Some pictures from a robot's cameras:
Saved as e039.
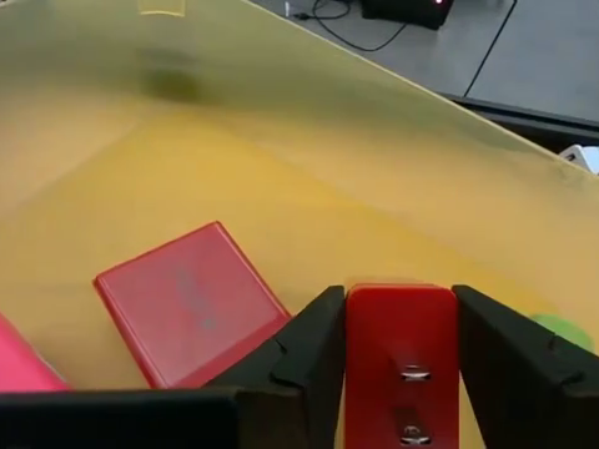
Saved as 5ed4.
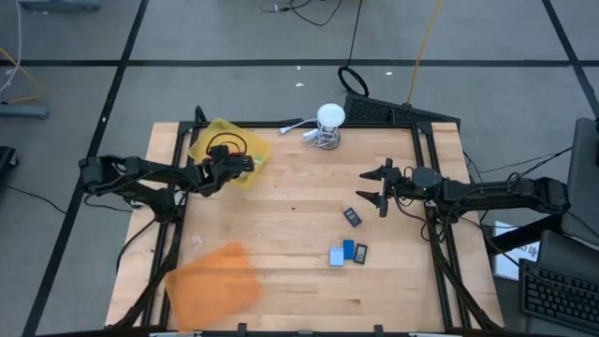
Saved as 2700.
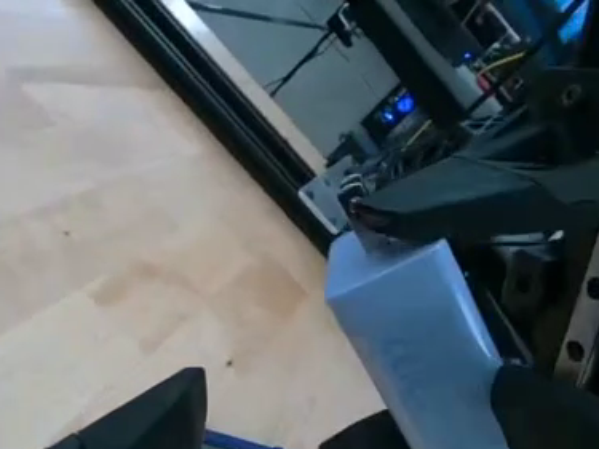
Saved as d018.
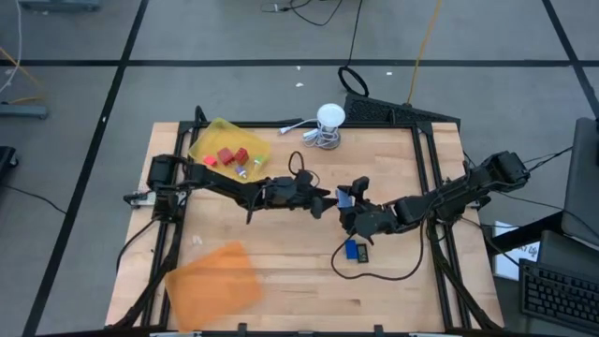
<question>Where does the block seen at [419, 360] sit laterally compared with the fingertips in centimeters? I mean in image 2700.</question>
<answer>Right: 1.5 centimeters.</answer>
